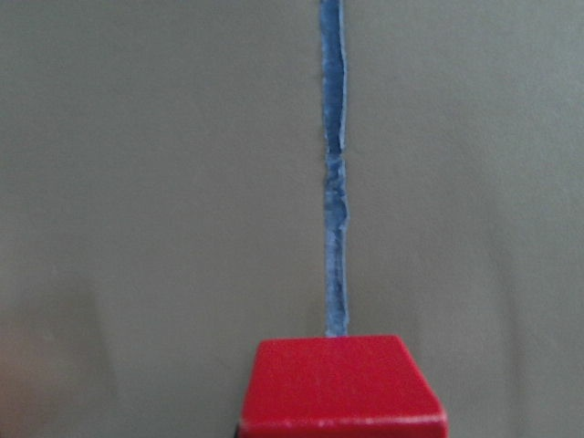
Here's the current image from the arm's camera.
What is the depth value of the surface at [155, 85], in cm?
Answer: It's 15.7cm away.
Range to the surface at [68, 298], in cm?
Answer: It's about 16.4cm away.
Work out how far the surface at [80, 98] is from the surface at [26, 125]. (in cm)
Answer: Estimated: 2.4cm.
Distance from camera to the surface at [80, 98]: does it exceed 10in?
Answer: No.
